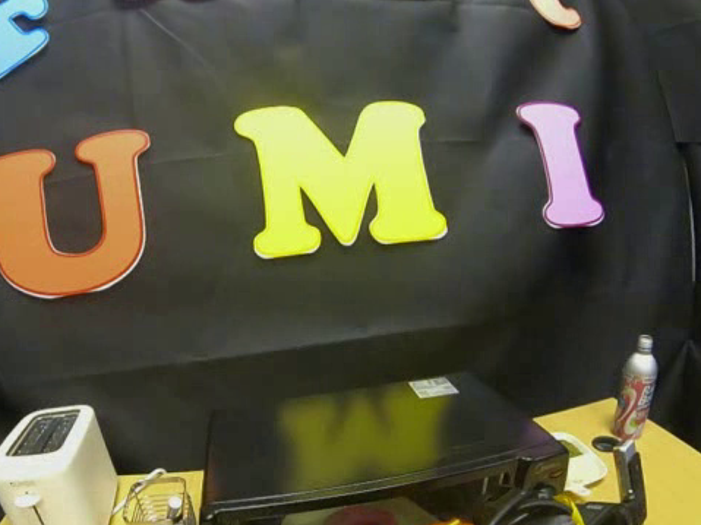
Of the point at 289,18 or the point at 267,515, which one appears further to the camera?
the point at 289,18

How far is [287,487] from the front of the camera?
309mm

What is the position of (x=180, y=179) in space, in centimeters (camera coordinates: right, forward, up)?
(-24.9, 67.3, 15.2)

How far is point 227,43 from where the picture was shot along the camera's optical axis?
69.8cm

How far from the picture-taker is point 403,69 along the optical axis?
0.781m

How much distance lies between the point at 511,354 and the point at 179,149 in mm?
689

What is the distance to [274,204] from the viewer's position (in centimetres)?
70.9

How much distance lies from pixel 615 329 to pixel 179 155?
0.916 metres

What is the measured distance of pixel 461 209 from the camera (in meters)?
0.788

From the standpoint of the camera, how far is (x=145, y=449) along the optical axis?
64.3cm

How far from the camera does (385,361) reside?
29.30 inches

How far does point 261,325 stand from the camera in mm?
693

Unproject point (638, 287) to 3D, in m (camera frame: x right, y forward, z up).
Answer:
(0.646, 0.898, -0.022)

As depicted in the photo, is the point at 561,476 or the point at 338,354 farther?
the point at 338,354

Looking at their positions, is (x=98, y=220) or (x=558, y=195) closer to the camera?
(x=98, y=220)

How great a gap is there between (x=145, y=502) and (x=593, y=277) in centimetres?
90.6

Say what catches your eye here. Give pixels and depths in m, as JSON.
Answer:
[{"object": "bottle", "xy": [635, 386], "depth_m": 0.593}, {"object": "white toaster", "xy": [50, 497], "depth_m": 0.362}, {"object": "black electric oven", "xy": [368, 456], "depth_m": 0.354}]

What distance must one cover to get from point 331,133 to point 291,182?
0.120 meters
